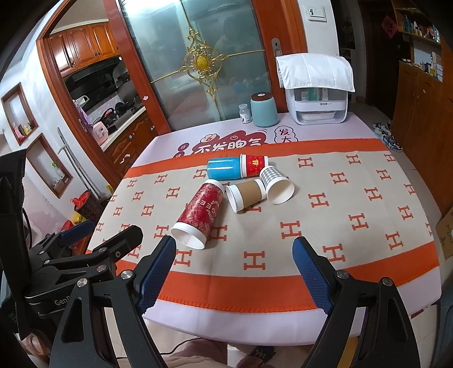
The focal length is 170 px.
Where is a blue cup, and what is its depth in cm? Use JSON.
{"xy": [222, 168], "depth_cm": 49.8}
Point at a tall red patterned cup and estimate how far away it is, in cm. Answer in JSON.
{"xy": [191, 230], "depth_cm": 35.2}
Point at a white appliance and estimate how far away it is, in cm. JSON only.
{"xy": [316, 82], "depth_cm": 47.9}
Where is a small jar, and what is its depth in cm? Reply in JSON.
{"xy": [244, 113], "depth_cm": 73.6}
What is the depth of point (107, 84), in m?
1.53
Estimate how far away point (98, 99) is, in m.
1.47
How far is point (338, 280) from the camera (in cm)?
6.9
